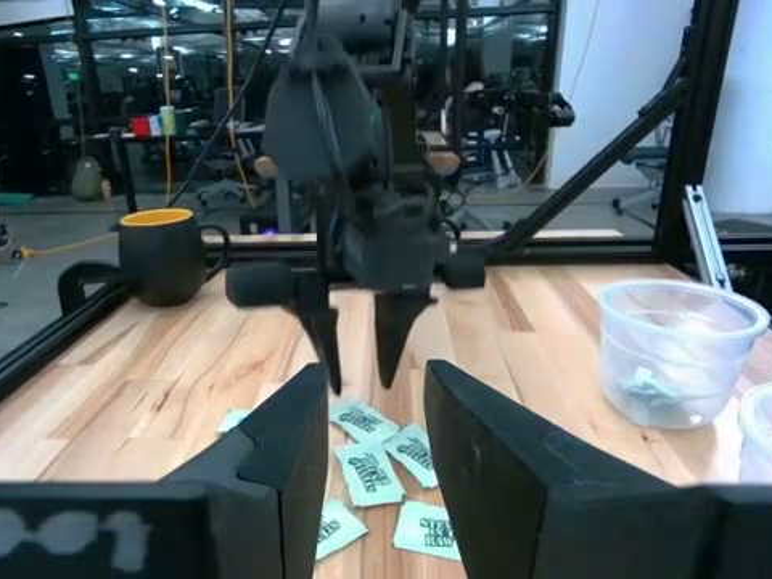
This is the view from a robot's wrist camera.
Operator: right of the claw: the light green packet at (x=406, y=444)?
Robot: yes
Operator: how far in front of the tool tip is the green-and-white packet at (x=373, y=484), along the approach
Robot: around 7.1 in
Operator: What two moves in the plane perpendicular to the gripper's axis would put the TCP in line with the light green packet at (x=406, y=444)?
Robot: 1.6 in to the right, then 6.8 in down
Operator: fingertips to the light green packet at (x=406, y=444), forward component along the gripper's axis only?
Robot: around 8.6 in
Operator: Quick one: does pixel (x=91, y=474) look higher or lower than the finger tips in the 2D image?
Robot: lower
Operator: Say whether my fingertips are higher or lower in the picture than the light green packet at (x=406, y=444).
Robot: higher
